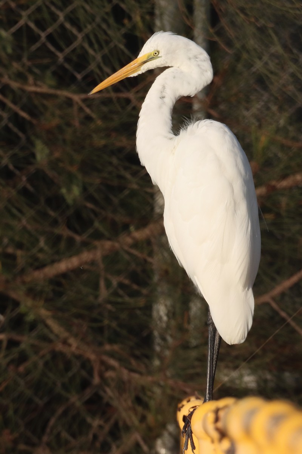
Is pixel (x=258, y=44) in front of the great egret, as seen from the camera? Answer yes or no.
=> no
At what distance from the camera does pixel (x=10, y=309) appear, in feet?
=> 6.3 ft
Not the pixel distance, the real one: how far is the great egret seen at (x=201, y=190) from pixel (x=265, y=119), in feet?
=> 1.6 ft
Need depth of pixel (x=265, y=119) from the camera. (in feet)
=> 6.0 ft
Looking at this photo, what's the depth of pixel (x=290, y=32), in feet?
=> 5.9 ft
